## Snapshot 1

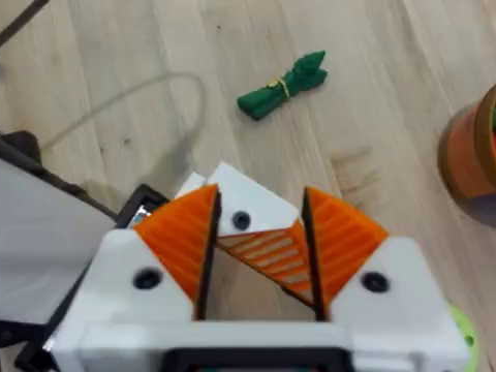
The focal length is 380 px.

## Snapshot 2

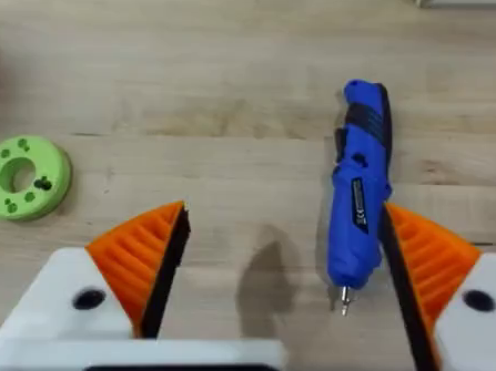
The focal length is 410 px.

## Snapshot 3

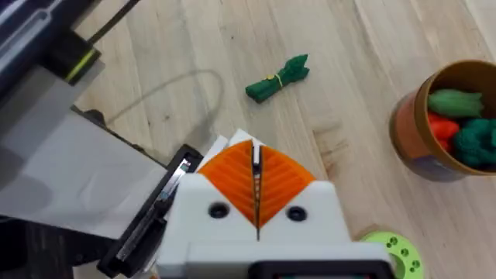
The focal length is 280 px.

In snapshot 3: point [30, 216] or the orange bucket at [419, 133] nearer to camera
Point [30, 216].
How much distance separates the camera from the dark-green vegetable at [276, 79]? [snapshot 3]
16.3 inches.
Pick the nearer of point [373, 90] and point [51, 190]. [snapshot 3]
Point [51, 190].
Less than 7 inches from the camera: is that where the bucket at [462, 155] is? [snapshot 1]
No.
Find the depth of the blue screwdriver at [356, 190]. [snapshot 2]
14.1 inches.
